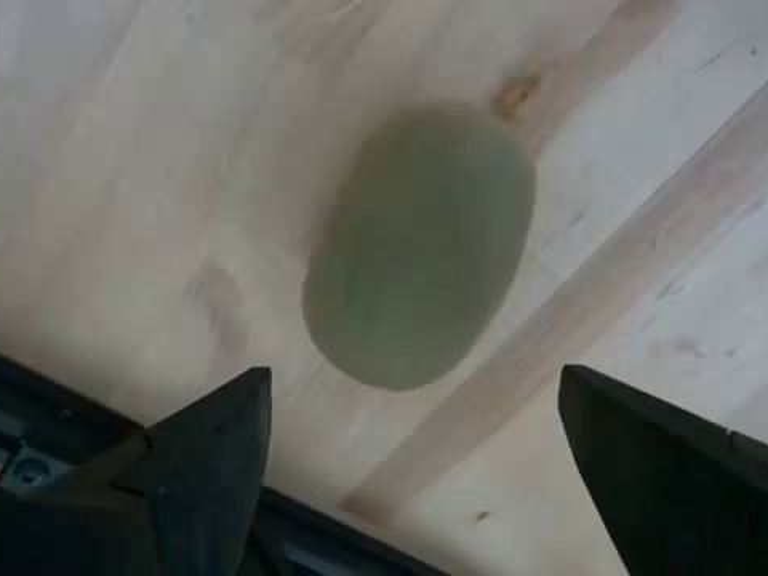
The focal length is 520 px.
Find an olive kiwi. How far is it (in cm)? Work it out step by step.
Pixel: (421, 242)
Edge pixels: (353, 378), (485, 114)
Size in pixels = sqrt((485 - 353)^2 + (378 - 114)^2) = 295 px
Actual size: about 8.6 cm
Depth = focal length * actual size / size in pixels = 520 * 8.6 / 295 = 15.2 cm
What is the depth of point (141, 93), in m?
0.123
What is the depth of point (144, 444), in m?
0.071
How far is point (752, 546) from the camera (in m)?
0.060
